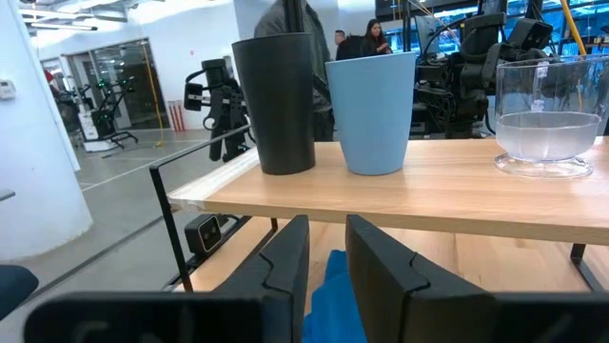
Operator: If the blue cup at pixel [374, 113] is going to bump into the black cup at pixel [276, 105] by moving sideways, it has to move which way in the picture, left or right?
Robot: Left
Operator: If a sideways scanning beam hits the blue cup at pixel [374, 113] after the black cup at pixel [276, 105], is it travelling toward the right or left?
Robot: Right
